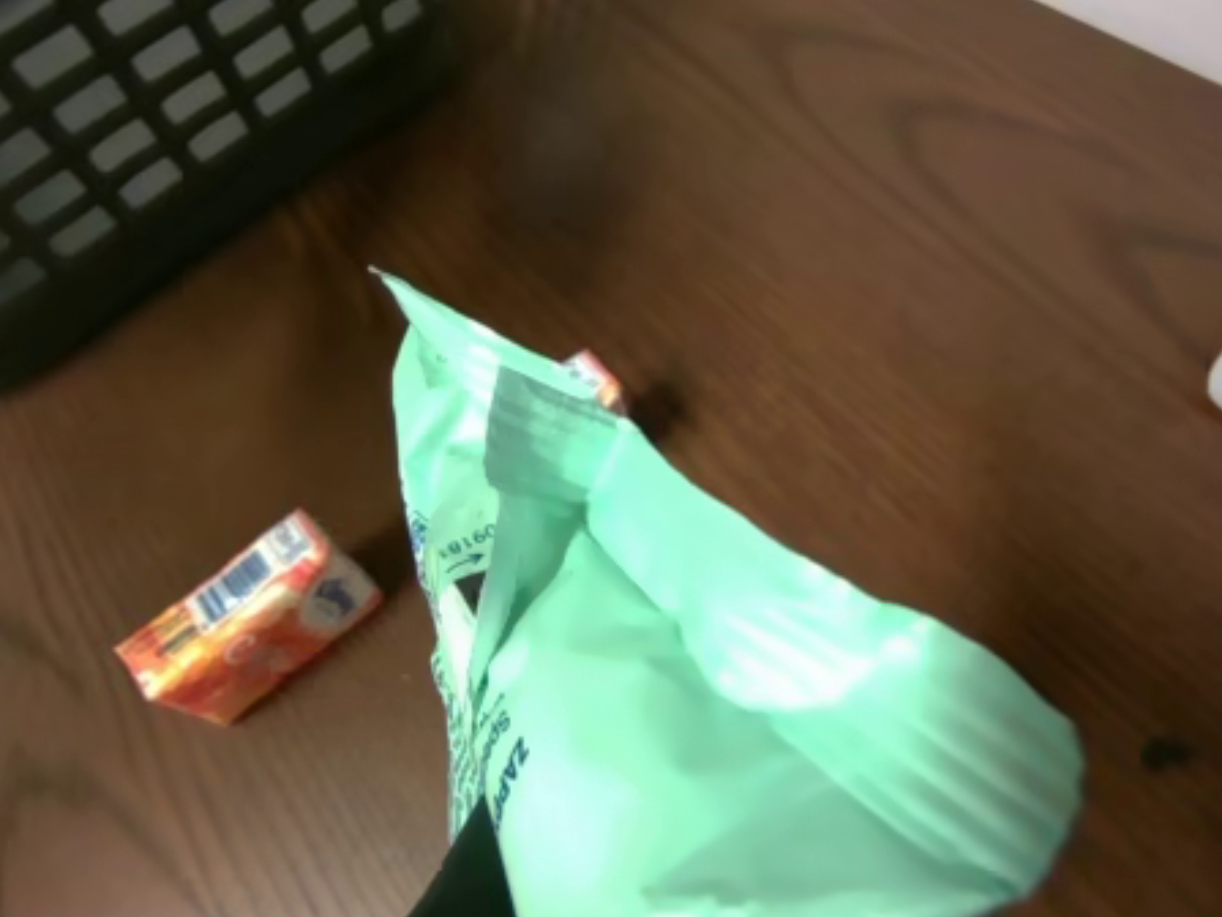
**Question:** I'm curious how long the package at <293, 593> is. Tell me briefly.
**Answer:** Roughly 7.3 cm.

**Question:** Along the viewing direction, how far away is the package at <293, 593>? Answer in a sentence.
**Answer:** The package at <293, 593> sits about 29.0 cm away.

